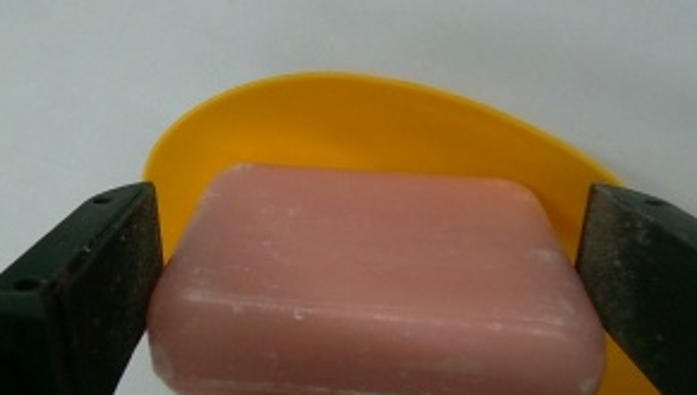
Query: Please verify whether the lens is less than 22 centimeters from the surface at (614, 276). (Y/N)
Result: Y
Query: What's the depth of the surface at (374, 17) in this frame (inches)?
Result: 7.6 inches
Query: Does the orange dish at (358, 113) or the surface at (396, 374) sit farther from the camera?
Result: The orange dish at (358, 113)
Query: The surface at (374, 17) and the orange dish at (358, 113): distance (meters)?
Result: 0.083 meters
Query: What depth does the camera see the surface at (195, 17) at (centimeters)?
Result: 21.2 centimeters
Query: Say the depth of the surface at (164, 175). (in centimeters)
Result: 12.6 centimeters
